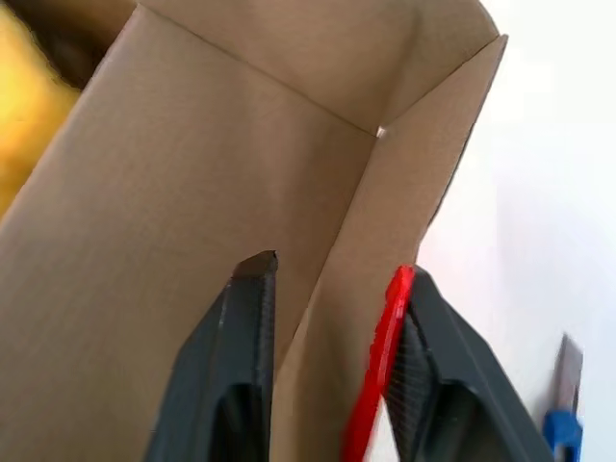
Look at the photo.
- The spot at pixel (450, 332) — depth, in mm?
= 64
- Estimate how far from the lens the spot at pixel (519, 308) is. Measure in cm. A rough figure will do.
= 16
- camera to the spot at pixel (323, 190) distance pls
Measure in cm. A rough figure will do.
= 14
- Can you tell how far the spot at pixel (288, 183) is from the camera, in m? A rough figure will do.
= 0.14
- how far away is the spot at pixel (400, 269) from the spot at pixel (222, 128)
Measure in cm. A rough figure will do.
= 9
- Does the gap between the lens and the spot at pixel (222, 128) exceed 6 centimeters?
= Yes.
